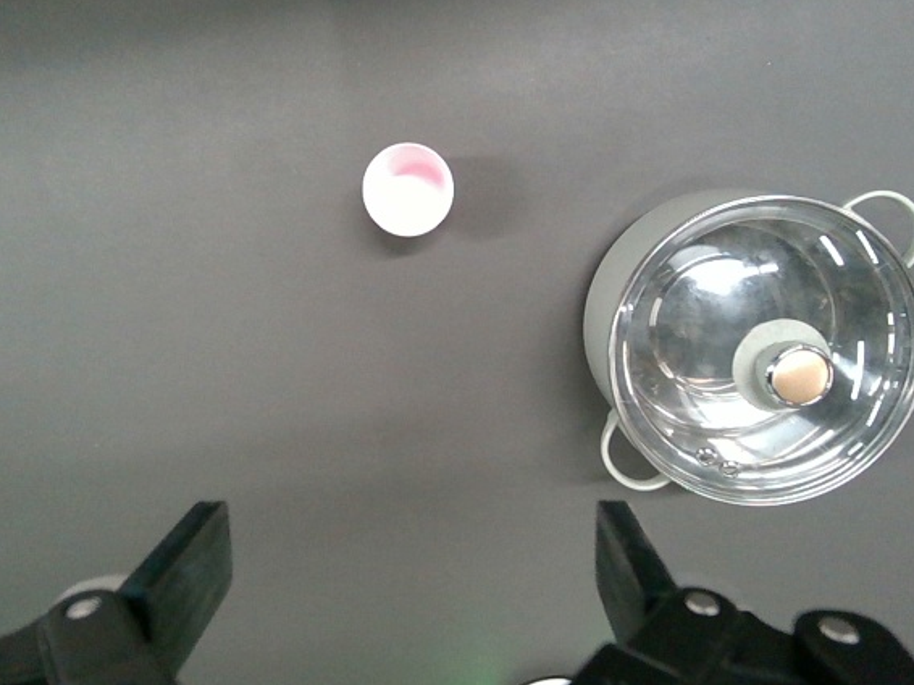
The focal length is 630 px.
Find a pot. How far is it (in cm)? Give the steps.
Location: (758, 333)
Edges: (755, 193), (755, 503)
Apparent span = 503 - 193 = 310 px
True span ≈ 23.7 cm
Distance = focal length * true span / apparent span = 630 * 23.7 / 310 = 48.2 cm
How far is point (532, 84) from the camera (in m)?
0.580
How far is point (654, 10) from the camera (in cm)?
56.1
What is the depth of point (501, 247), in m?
0.608
